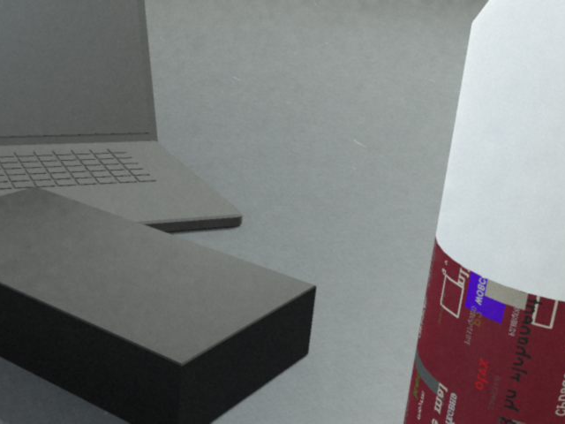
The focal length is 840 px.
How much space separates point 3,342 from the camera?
49.2 centimetres

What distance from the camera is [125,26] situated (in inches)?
36.67

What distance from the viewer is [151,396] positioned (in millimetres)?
433

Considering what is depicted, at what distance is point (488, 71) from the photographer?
10.67 inches

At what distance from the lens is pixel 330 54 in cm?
173.7

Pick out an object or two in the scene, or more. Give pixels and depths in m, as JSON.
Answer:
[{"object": "laptop", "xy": [39, 111], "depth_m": 0.880}]

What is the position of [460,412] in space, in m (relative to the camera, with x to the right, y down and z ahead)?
(0.063, 0.071, 0.298)

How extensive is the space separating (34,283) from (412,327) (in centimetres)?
25.9

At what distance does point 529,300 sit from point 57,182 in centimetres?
57.2

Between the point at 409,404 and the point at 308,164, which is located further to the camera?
the point at 308,164

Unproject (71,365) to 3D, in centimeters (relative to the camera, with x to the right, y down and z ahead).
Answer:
(-11.6, 8.4, 46.2)

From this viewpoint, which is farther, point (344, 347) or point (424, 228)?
point (424, 228)

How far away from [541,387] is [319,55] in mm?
1480

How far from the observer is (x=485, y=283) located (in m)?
0.281

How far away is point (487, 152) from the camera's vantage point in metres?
0.274

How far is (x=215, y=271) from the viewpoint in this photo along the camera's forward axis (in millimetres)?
525

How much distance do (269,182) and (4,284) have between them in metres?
0.426
